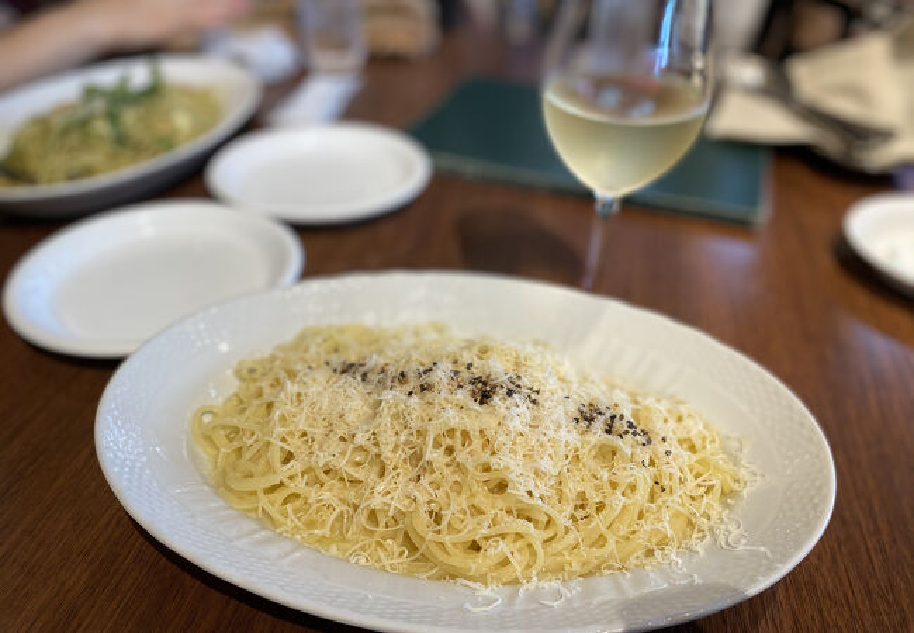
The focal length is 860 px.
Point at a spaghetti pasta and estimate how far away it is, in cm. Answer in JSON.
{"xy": [461, 456], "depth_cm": 34.4}
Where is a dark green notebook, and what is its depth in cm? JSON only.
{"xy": [533, 161], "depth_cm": 60.9}
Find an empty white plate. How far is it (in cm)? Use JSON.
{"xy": [319, 173], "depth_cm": 59.6}
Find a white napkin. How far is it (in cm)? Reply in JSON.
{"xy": [256, 51], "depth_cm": 74.4}
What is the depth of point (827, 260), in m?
0.525
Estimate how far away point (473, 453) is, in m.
0.345
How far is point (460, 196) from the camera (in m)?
0.582
